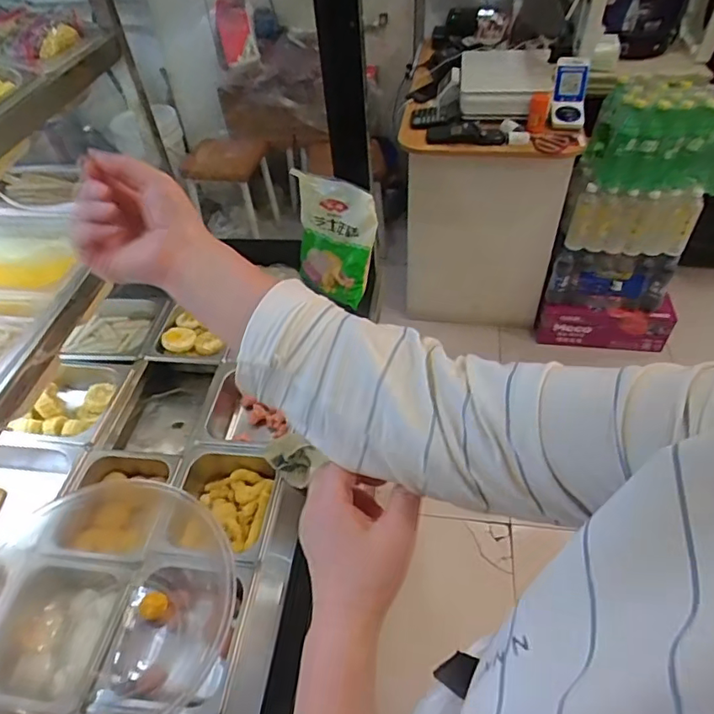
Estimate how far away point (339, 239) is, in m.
0.985
